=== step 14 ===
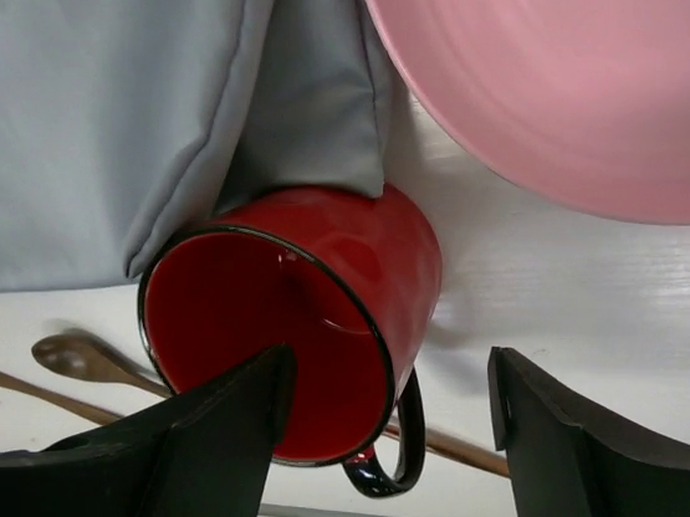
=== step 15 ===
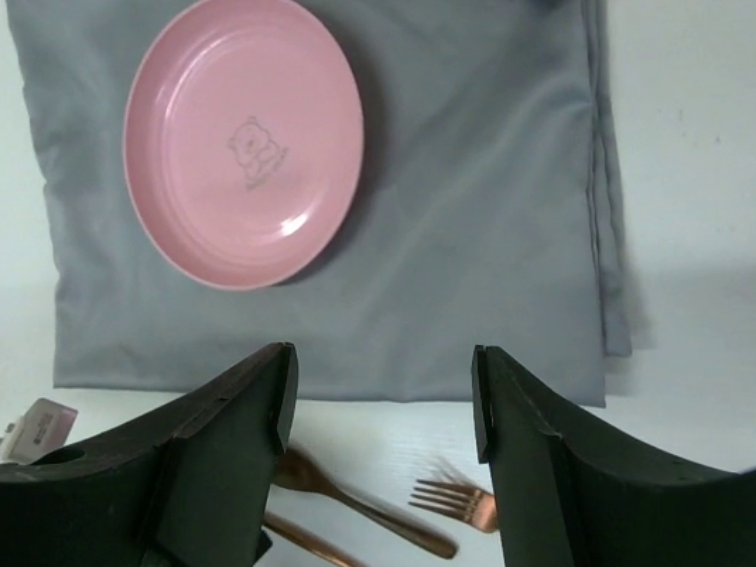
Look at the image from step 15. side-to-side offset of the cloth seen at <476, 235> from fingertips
4.8 cm right
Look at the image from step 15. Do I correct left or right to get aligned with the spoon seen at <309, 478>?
left
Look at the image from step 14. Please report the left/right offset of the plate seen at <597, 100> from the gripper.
7.0 cm right
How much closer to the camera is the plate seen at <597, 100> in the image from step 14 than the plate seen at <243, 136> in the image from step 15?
22.6 cm
